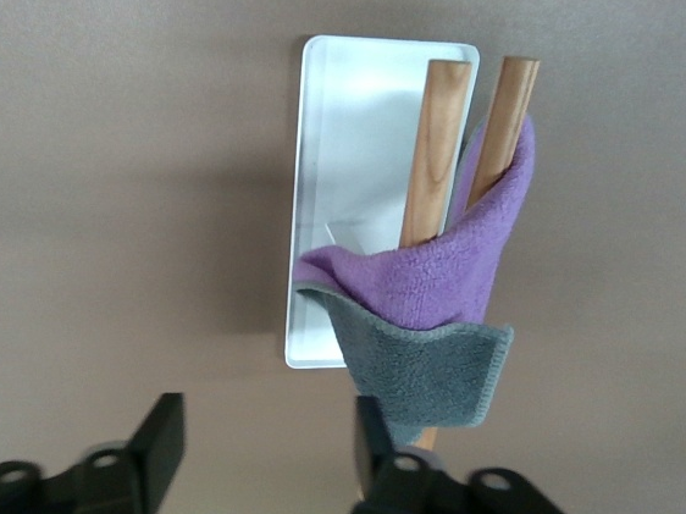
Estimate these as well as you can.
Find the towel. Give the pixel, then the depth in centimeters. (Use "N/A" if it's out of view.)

[443, 282], 19.7 cm

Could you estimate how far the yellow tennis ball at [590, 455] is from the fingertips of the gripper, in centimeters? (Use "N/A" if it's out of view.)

N/A

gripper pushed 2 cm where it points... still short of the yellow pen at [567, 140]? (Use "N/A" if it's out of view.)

N/A

